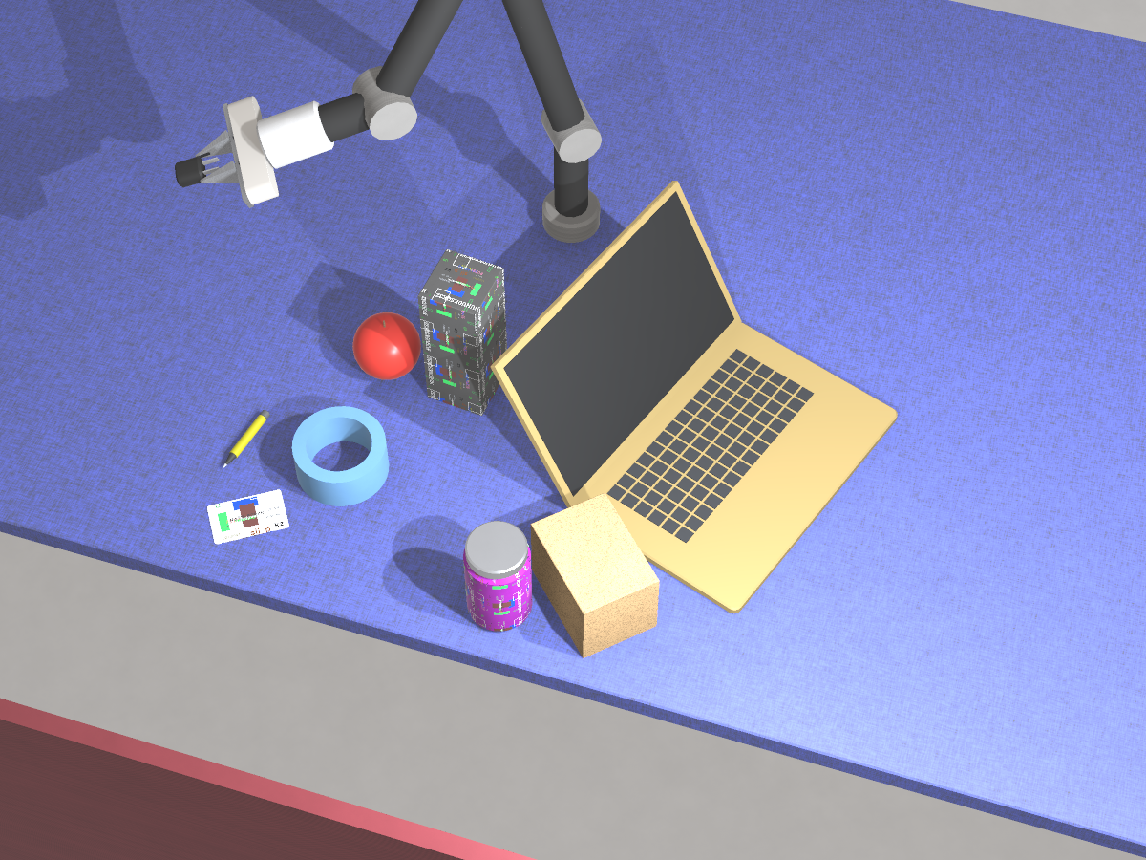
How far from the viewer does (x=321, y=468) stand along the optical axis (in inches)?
90.72

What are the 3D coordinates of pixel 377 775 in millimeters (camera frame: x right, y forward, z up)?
(-290, 3013, -512)

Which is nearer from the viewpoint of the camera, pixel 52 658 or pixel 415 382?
pixel 415 382

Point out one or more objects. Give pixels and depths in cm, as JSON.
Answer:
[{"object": "pen", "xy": [247, 437], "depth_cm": 237.7}, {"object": "jar", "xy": [498, 575], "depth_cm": 214.0}]

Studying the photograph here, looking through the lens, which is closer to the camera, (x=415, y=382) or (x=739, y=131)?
(x=415, y=382)

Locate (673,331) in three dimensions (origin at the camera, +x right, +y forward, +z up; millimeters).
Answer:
(119, 2394, 116)

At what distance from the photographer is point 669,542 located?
2289 millimetres

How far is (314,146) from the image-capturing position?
2227 mm

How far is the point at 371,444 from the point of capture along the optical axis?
2.35 m

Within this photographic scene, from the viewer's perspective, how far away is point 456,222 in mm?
2584

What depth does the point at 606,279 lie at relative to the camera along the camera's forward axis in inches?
90.75

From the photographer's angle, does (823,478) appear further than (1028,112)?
No

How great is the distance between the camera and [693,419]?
2389mm

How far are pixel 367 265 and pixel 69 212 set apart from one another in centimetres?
39.5

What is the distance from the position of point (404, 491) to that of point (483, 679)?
32.50 inches

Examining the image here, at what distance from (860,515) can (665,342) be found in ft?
1.00

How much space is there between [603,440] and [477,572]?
0.887ft

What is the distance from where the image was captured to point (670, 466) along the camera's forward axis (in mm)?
2350
